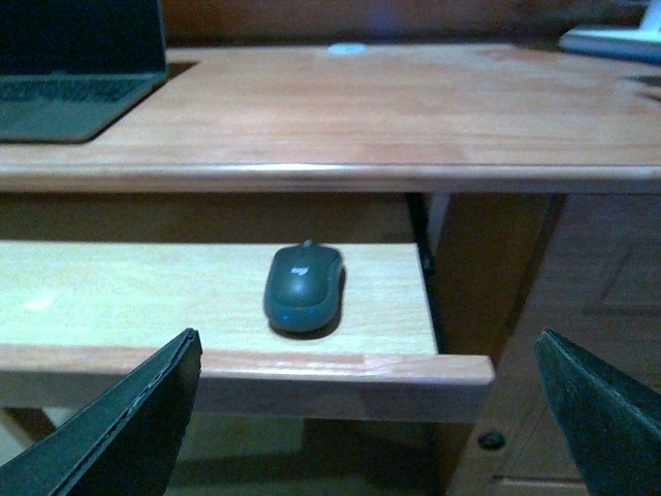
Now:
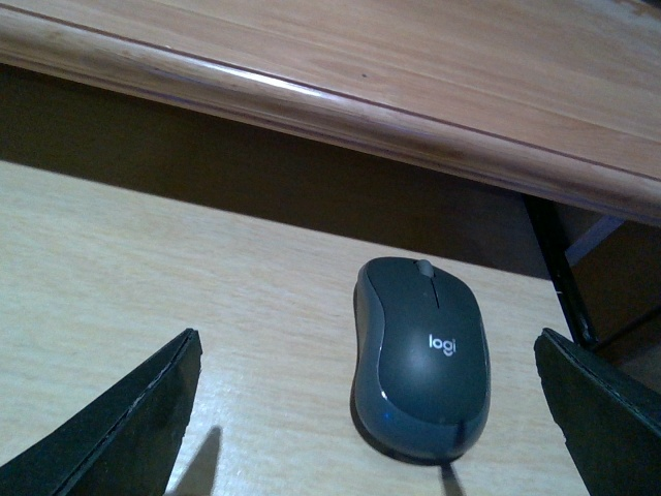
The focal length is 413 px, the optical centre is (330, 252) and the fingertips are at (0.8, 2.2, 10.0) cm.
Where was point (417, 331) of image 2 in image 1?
[289, 269]
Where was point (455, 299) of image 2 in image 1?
[315, 251]
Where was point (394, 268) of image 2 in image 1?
[289, 249]
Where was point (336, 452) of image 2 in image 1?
[257, 339]
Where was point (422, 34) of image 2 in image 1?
[302, 121]
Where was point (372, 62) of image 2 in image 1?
[263, 144]
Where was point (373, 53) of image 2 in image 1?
[266, 139]
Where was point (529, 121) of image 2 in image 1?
[353, 152]
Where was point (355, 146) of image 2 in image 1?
[256, 188]
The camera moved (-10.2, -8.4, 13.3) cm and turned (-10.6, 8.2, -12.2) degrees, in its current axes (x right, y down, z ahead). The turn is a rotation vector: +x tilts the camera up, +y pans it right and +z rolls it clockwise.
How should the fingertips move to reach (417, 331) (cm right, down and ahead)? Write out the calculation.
In image 1: (289, 269)
Lens distortion: small
With the camera's turn undone = (289, 269) rotated by (10.6, -8.2, 12.2) degrees = (233, 176)
Disparity in x = 233 - 417 = -184 px
Pixels from centre = 233 - 330 = -97 px
Depth = (focal length * move right - pixels from centre * move ahead) / disparity = (413 * (-10.2) - (-97) * 13.3) / (-184) = (-4212.6 - (-1290.1)) / (-184) = -2922.5 / (-184) = 15.9 cm
Right of the camera = (x - centre x) * depth / focal length = (417 - 330) * 15.9 / 413 = 3.3 cm
Down from the camera = (y - centre y) * depth / focal length = (331 - 252) * 15.9 / 413 = 3.0 cm
From the fingertips = (right, down, depth) - fingertips = (3.3, 3.0, 15.9) - (0.8, 2.2, 10.0) = (2.5, 0.8, 5.9) cm
Between the fingers? no
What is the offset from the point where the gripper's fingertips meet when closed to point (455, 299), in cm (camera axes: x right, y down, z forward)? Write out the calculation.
In image 1: (315, 251)
Lens distortion: small
With the camera's turn undone = (315, 251) rotated by (10.6, -8.2, 12.2) degrees = (263, 164)
Disparity in x = 263 - 455 = -192 px
Pixels from centre = 263 - 330 = -67 px
Depth = (focal length * move right - pixels from centre * move ahead) / disparity = (413 * (-10.2) - (-67) * 13.3) / (-192) = (-4212.6 - (-891.1)) / (-192) = -3321.5 / (-192) = 17.3 cm
Right of the camera = (x - centre x) * depth / focal length = (455 - 330) * 17.3 / 413 = 5.2 cm
Down from the camera = (y - centre y) * depth / focal length = (299 - 252) * 17.3 / 413 = 2.0 cm
From the fingertips = (right, down, depth) - fingertips = (5.2, 2.0, 17.3) - (0.8, 2.2, 10.0) = (4.4, -0.2, 7.3) cm
Between the fingers? no
